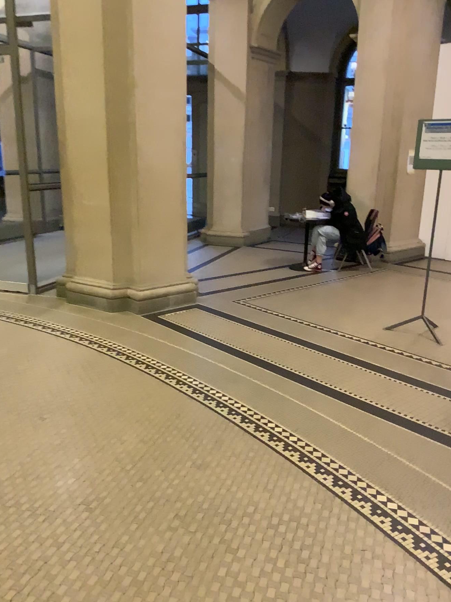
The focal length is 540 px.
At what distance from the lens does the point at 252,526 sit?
7.46 feet

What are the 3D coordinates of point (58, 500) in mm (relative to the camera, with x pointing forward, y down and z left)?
(2407, 891, 743)

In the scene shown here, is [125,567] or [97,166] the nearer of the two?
[125,567]

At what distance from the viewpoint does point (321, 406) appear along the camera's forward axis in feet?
11.1

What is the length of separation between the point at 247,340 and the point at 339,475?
6.58 ft

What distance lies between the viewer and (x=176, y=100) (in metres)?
4.98

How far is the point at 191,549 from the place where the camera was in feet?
6.98

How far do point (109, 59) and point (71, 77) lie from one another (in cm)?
41

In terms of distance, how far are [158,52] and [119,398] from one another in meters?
3.18

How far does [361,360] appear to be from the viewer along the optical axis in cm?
412

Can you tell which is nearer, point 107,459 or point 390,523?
point 390,523

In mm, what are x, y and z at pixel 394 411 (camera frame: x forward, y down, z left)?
(3307, 676, -1037)

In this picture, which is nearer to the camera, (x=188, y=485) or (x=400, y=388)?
(x=188, y=485)

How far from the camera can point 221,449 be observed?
2.86 metres

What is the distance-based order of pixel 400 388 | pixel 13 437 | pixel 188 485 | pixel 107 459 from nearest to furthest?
pixel 188 485 → pixel 107 459 → pixel 13 437 → pixel 400 388

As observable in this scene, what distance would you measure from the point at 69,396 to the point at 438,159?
3.44m

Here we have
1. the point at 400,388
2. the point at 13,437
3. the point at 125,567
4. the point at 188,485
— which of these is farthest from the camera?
the point at 400,388

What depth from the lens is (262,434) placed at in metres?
3.02

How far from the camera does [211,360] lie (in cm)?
409

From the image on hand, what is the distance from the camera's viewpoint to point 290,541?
2.19 metres

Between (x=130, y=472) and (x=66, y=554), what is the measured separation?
582mm

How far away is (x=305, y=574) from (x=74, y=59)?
4.63 meters

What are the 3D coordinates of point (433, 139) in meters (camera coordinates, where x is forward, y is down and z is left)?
(4.46, -1.33, -1.71)
